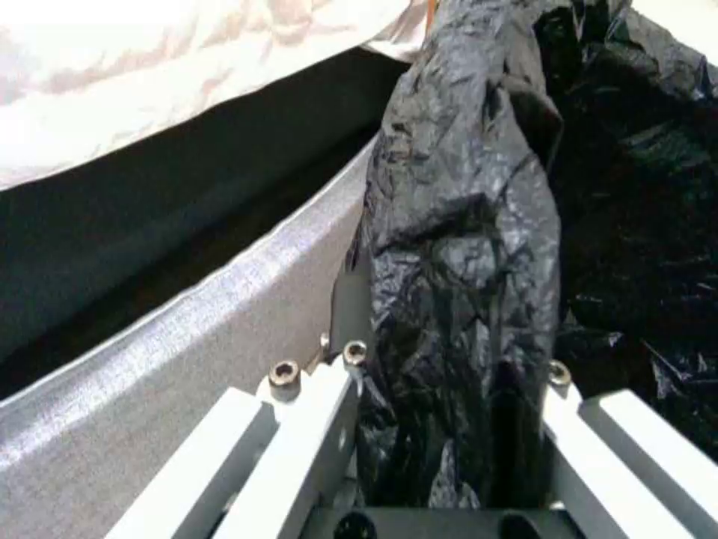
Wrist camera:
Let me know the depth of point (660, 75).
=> Its depth is about 5.8 inches.
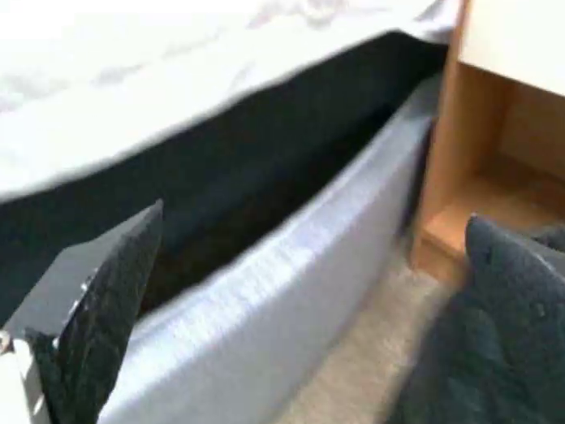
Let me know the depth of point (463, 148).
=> Its depth is about 25.5 inches.
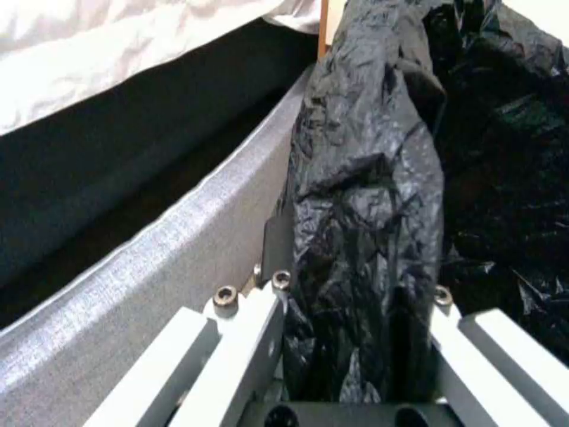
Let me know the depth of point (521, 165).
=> Its depth is about 6.8 inches.
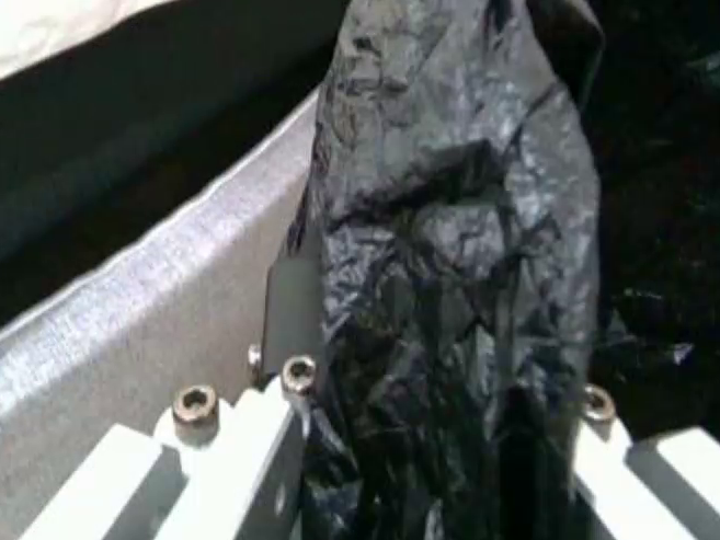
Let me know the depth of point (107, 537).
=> Its depth is about 2.8 inches.
